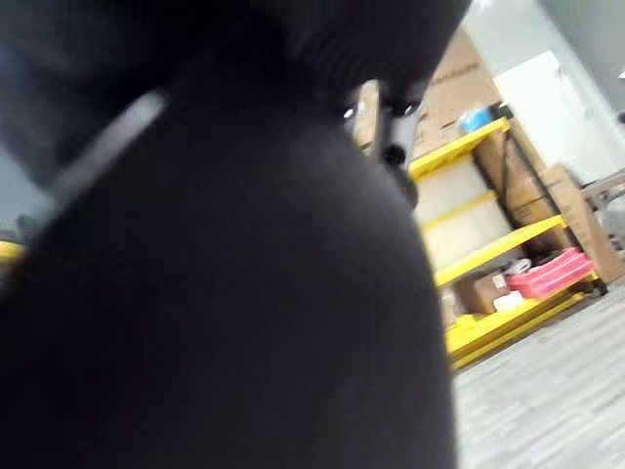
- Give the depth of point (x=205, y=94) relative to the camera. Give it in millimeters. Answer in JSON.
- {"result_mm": 52}
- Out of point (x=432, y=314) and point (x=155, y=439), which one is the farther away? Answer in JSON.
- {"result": "point (x=432, y=314)"}
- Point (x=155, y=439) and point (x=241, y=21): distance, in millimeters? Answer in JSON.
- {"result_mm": 62}
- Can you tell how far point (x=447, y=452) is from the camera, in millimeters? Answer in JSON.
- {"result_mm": 57}
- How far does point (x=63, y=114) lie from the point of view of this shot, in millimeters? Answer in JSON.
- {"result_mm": 55}
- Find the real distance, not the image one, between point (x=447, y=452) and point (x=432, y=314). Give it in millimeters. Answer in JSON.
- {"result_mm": 25}
